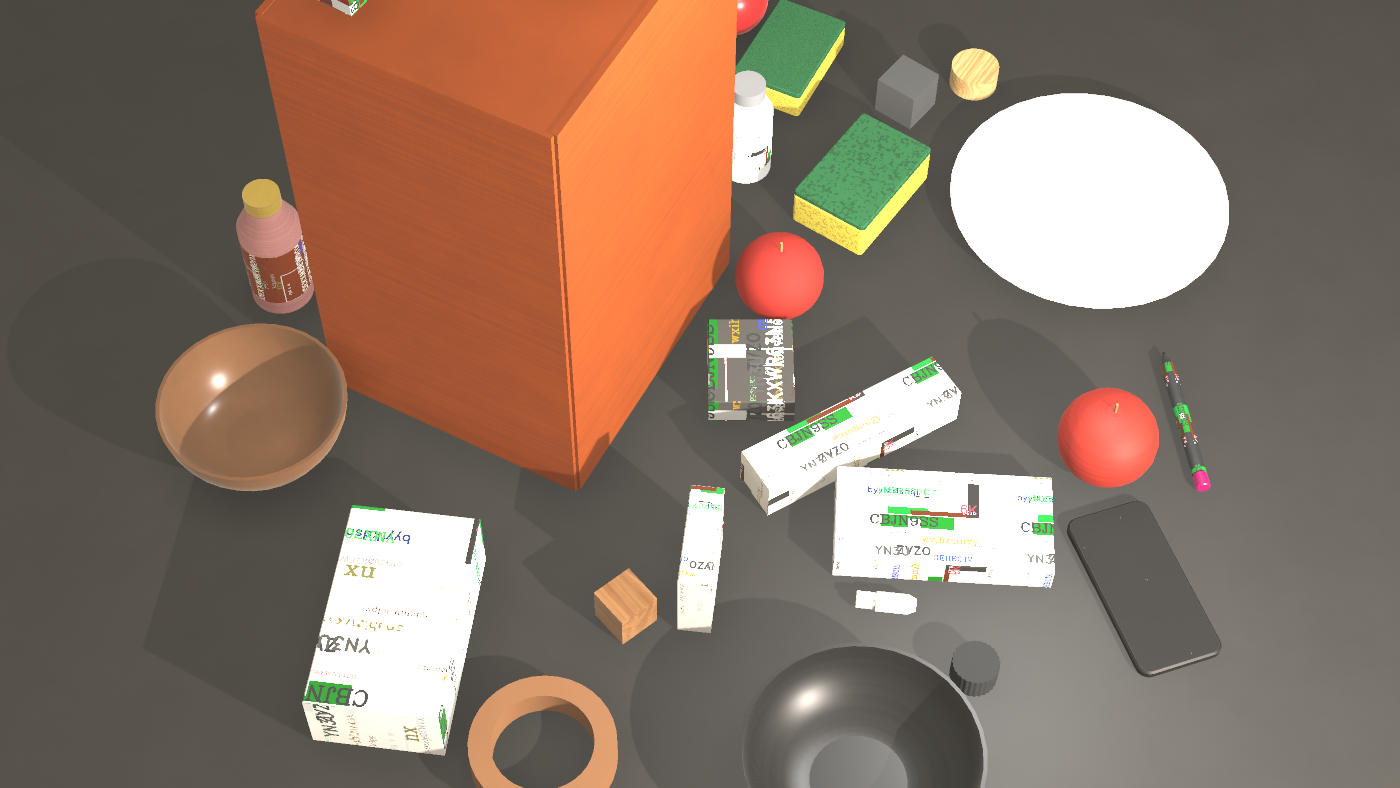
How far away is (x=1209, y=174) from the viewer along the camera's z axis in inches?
77.66

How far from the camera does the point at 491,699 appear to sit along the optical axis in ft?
5.47

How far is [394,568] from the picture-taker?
5.532ft

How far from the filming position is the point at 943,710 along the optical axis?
1.66m

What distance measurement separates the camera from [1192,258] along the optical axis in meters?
1.92

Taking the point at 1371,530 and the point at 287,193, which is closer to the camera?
the point at 1371,530

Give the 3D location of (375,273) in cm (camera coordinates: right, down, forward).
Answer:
(-24.3, -9.0, 169.0)

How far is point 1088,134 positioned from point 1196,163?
0.10m

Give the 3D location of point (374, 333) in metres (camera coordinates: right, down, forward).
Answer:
(-0.254, -0.047, 1.762)

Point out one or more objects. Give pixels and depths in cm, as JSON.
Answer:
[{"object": "plate", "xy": [1089, 200], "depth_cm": 196.9}, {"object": "plug", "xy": [886, 602], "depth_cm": 172.9}]

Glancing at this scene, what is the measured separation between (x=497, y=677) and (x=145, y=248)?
0.52 metres

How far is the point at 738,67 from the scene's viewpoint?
201.9 cm

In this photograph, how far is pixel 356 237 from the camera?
1.66m

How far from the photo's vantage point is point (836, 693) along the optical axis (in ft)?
5.52

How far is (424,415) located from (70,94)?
495 mm

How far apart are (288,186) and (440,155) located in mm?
486

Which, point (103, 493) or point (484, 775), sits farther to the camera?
point (103, 493)

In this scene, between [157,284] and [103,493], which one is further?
[157,284]
